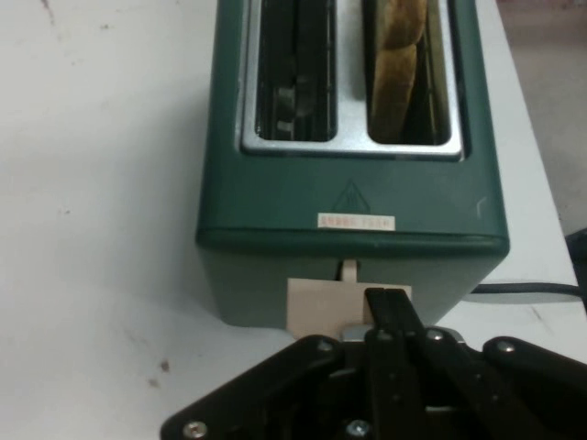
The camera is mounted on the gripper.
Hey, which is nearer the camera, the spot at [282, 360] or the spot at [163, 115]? spot at [282, 360]
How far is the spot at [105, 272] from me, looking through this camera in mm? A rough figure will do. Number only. 380
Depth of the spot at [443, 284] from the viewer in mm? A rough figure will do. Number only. 255
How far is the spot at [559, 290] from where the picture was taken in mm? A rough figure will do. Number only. 381
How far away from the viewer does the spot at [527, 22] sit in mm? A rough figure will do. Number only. 1338
